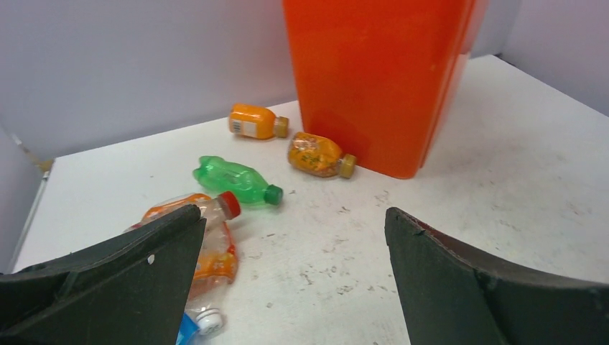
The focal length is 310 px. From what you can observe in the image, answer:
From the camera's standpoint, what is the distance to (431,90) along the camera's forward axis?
408 mm

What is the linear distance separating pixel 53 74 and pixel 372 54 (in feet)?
1.877

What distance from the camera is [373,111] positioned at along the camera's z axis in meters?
0.472

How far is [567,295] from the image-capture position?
46 millimetres

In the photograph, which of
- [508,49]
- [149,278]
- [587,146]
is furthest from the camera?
[508,49]

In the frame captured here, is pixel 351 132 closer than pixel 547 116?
Yes

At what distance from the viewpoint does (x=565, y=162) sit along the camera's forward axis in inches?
21.17

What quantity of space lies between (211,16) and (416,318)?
0.630 m

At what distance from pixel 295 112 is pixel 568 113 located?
1.859 ft

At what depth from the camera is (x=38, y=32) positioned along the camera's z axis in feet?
1.696

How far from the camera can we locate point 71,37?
0.535 metres

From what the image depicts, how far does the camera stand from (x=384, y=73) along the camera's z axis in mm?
419

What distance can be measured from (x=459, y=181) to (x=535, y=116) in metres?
0.272

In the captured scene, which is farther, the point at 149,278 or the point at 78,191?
the point at 78,191

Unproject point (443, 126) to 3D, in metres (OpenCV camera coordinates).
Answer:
(0.279, -0.098, 0.613)

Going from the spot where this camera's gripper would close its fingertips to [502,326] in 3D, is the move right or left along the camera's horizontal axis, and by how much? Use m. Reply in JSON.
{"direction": "right", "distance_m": 0.045}

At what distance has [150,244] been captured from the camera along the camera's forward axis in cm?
9.8

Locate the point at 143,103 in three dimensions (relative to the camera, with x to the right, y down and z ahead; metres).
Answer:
(-0.336, -0.153, 0.652)

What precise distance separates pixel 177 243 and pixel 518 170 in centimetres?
59.2

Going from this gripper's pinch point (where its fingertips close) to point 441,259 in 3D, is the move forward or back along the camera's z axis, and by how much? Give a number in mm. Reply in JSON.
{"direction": "back", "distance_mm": 62}

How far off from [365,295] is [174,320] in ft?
1.086

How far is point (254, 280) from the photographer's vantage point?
43.1 cm

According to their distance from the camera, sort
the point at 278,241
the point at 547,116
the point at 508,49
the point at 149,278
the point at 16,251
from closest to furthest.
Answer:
the point at 149,278 < the point at 278,241 < the point at 16,251 < the point at 547,116 < the point at 508,49

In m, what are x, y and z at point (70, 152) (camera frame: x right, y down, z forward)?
(-0.509, -0.052, 0.672)

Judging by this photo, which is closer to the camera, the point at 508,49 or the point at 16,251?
the point at 16,251

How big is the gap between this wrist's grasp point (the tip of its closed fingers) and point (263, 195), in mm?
349

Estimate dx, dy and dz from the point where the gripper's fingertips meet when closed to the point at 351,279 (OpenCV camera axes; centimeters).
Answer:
(7.1, 12.3, 27.1)
